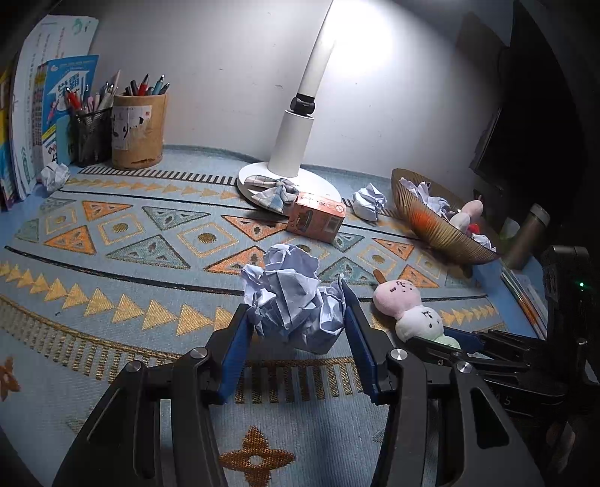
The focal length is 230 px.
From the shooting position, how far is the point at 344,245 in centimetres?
27.6

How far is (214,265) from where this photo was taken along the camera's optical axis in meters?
0.194

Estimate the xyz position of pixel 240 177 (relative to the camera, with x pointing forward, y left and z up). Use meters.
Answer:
(0.303, 0.079, 0.101)

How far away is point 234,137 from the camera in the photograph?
0.366 meters

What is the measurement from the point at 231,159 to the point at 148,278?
286mm

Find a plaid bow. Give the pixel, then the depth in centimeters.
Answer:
(276,190), 26.3 centimeters

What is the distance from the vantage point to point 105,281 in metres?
0.140

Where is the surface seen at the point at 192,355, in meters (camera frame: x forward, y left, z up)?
(0.072, 0.038, -0.039)

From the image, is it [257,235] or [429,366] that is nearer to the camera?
[429,366]

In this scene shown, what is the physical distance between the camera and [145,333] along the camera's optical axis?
126mm

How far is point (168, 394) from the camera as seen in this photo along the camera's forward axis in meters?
0.061

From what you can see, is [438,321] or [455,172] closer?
[438,321]

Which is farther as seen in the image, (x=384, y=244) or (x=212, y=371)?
(x=384, y=244)

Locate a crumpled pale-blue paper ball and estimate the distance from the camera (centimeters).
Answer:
(294, 300), 11.4 centimeters

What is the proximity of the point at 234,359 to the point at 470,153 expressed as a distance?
644 millimetres

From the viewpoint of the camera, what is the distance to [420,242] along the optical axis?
352mm

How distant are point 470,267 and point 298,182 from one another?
13.97 inches

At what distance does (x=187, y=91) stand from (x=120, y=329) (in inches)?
14.84

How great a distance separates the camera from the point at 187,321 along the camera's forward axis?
145mm
